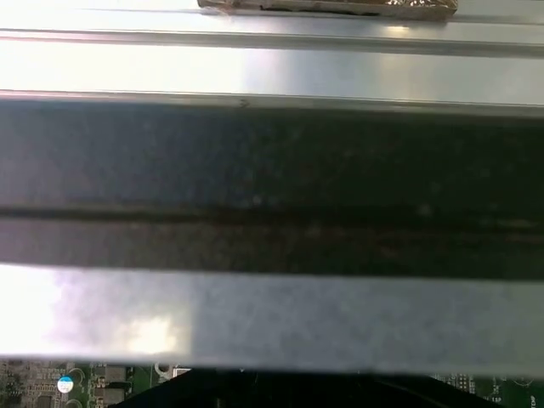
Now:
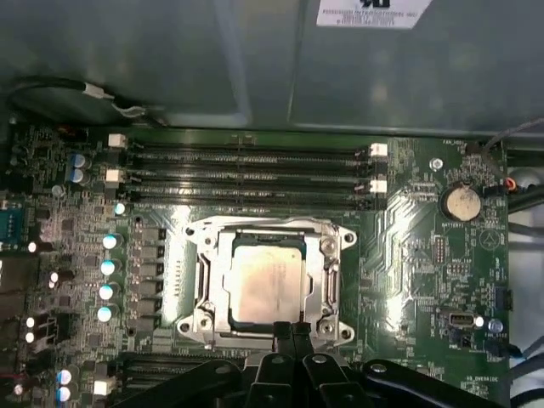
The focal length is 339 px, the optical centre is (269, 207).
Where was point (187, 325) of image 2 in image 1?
out of view
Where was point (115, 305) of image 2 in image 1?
out of view
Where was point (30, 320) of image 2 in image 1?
out of view
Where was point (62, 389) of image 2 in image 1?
out of view
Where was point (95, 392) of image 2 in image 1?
out of view
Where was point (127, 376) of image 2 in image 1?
out of view
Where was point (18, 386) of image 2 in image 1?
out of view
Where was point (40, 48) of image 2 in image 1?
out of view
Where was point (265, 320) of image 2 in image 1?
out of view
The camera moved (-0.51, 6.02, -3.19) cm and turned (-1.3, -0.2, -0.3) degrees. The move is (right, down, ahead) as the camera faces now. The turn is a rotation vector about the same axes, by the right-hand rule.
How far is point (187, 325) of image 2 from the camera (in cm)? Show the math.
Same point in image 1: out of view, so can't triangulate
Depth ≈ 19.4 cm
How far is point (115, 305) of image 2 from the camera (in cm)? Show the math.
Same point in image 1: out of view, so can't triangulate
Depth ≈ 19.6 cm
